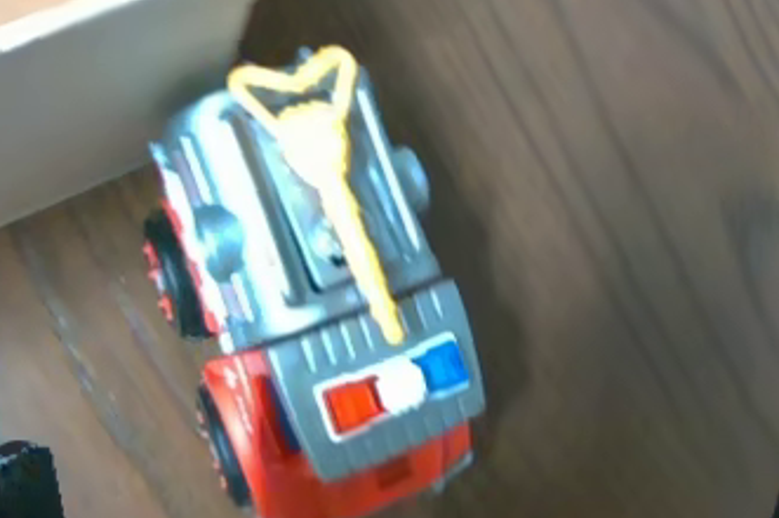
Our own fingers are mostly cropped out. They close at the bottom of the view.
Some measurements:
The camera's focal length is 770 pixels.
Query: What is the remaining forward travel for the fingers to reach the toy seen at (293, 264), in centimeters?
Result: 5.8 centimeters more.
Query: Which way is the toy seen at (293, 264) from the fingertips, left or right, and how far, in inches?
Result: 0.9 inches to the left or so.
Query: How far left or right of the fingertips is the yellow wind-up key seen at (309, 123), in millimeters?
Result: 19 millimeters to the left to line up with the yellow wind-up key seen at (309, 123).
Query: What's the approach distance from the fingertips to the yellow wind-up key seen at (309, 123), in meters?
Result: 0.066 meters or so.
